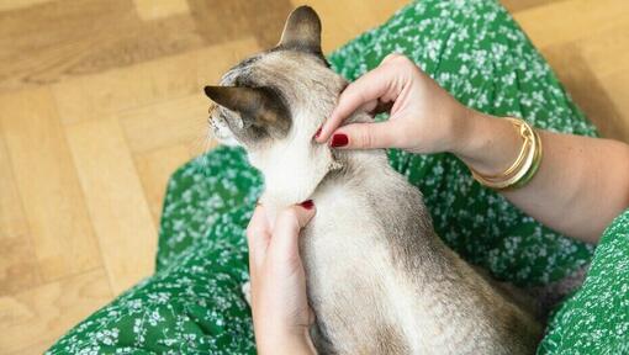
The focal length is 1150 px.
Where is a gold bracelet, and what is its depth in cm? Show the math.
Position in the image: (519, 164)
Endpoints: (496, 189), (537, 133)
Apparent span = √((537 - 496)² + (189 - 133)²) = 69 px
Actual span ≈ 5.5 cm
Distance from the camera = focal length · actual span / apparent span = 1150 · 5.5 / 69 = 91.7 cm
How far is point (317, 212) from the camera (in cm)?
88.9
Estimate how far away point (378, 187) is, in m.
0.881
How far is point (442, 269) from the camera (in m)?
0.884
